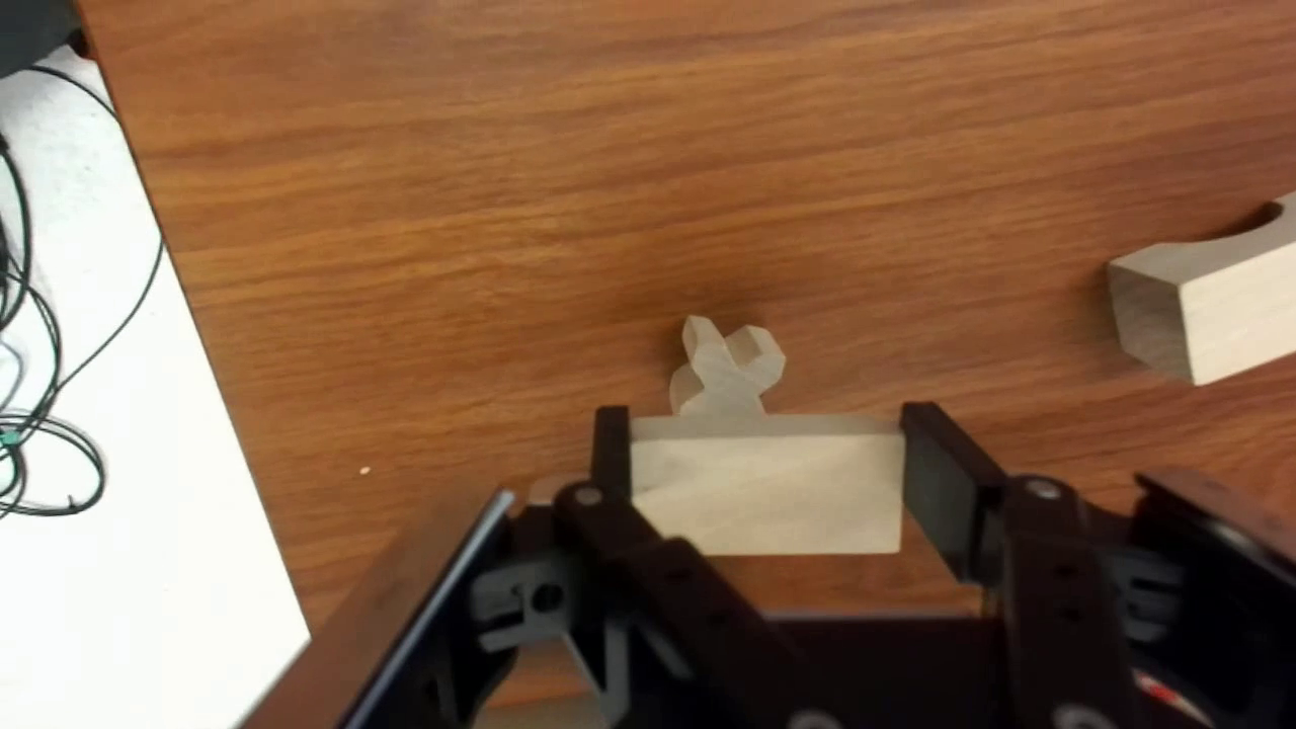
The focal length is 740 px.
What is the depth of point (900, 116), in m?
0.20
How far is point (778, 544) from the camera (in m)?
0.17
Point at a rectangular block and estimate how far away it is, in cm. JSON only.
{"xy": [765, 486], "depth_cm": 17.0}
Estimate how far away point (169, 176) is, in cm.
20.1
